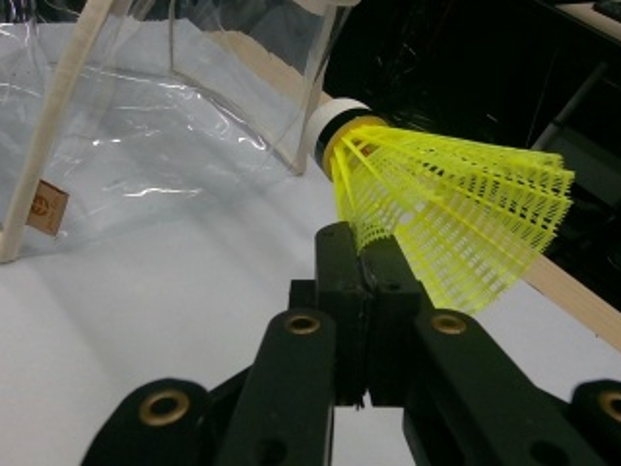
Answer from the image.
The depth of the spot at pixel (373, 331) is 0.078 m.
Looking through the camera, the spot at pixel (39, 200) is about 0.246 m away.
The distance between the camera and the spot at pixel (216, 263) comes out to 0.300 m.
